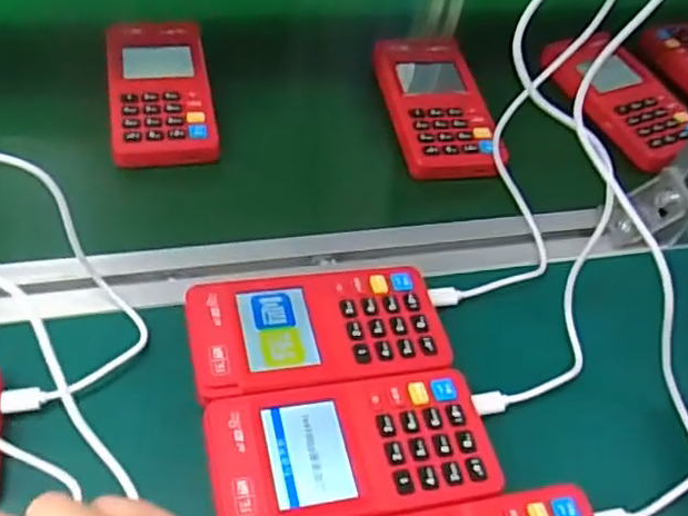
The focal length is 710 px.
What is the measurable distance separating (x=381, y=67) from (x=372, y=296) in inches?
9.19

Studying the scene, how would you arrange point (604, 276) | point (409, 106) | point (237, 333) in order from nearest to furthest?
point (237, 333) < point (604, 276) < point (409, 106)

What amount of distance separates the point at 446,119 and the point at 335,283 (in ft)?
0.588

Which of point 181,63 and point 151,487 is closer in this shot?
point 151,487

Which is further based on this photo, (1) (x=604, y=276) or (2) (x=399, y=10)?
(2) (x=399, y=10)

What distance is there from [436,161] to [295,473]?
9.59 inches

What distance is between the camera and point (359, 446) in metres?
0.338

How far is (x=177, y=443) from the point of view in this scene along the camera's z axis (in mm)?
356

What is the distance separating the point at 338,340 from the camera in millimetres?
374

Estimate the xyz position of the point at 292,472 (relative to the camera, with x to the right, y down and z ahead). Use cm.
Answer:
(-2.4, 9.9, 32.6)

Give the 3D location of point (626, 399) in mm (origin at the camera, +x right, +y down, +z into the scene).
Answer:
(154, 78, 395)

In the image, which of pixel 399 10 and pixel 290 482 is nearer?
pixel 290 482

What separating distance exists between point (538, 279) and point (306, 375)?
17.0 cm

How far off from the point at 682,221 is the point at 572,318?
0.361 ft

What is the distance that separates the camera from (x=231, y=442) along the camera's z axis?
32.6 centimetres

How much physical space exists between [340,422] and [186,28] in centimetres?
34.0

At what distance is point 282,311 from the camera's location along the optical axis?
0.381 metres

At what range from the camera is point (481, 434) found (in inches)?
13.92

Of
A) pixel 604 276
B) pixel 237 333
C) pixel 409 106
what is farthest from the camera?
pixel 409 106

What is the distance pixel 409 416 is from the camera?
35.3cm

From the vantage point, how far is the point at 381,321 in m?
0.386

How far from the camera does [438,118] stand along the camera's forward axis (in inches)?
20.06

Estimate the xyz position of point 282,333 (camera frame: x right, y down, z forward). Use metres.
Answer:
(-0.032, 0.040, 0.373)
